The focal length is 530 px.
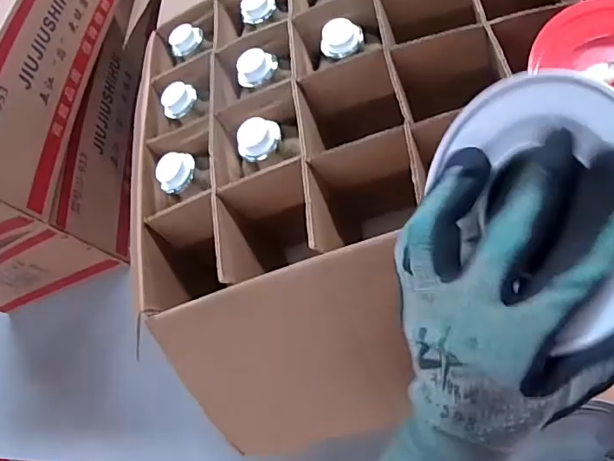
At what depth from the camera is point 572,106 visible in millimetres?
204

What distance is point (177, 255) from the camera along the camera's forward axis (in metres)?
0.680

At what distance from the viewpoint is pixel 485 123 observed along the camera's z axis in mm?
240

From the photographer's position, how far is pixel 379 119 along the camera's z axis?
0.613 meters

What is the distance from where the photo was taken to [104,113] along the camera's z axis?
1.221 m

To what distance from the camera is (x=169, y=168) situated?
0.639 m

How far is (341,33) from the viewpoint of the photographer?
24.17 inches

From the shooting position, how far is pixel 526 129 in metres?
0.222
